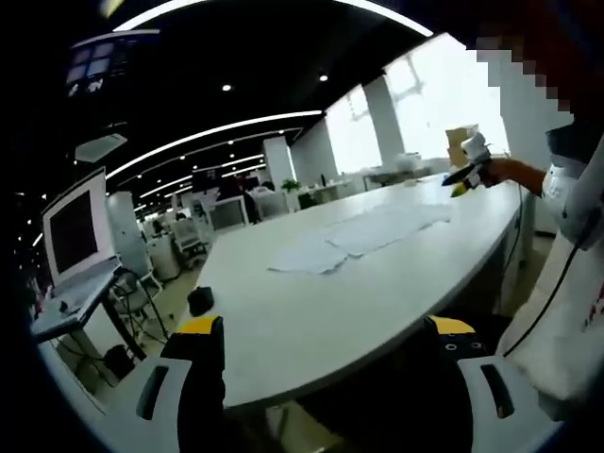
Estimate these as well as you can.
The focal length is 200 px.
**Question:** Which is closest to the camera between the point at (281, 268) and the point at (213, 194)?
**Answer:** point at (281, 268)

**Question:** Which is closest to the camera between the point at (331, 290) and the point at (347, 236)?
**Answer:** point at (331, 290)

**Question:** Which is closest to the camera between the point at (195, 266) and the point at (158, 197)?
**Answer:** point at (195, 266)

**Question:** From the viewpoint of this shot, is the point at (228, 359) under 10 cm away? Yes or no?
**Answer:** No

